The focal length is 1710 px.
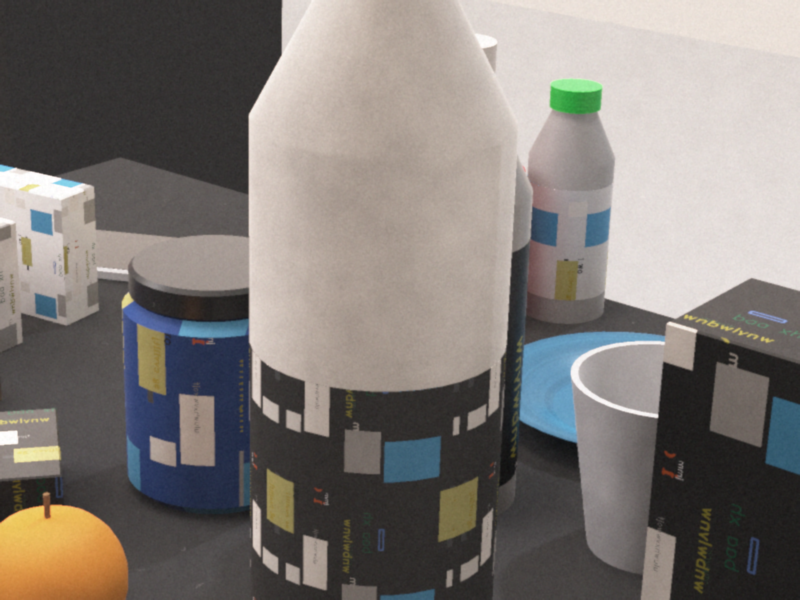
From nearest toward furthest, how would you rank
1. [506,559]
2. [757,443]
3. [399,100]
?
1. [399,100]
2. [757,443]
3. [506,559]

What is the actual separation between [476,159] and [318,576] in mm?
153

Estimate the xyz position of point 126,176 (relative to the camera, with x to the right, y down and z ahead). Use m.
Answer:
(-0.201, -0.091, 1.258)

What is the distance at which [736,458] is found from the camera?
23.65 inches

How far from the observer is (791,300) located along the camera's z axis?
0.627 metres

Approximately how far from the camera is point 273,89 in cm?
54.1

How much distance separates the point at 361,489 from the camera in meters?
0.559

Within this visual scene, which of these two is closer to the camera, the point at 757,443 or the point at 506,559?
the point at 757,443

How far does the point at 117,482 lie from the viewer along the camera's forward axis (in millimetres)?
813

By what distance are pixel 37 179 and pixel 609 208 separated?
13.14 inches

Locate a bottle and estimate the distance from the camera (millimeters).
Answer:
(570,207), 988 millimeters

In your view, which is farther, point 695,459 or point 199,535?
point 199,535

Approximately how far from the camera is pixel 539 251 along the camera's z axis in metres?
1.005

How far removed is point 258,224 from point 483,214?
0.073 metres

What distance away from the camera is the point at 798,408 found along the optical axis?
1.900 ft

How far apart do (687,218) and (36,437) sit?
335.6 cm

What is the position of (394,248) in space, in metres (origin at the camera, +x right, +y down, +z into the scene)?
(-0.002, -0.016, 0.528)

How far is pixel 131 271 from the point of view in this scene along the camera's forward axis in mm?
768
